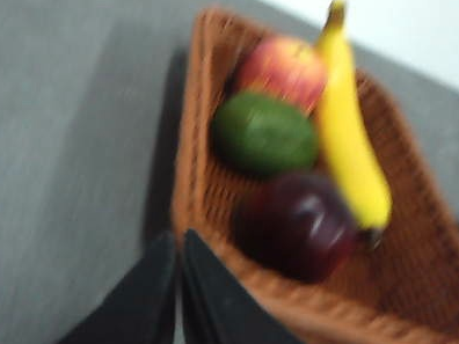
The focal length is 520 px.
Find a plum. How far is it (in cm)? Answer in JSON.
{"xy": [301, 225], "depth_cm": 27.9}
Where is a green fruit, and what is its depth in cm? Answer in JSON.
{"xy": [264, 133], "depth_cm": 34.6}
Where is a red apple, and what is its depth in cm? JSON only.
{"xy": [286, 67], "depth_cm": 39.5}
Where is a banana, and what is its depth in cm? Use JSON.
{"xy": [345, 131], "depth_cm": 40.3}
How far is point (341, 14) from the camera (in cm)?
42.8
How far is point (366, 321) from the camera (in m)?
0.239
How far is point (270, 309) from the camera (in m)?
0.229
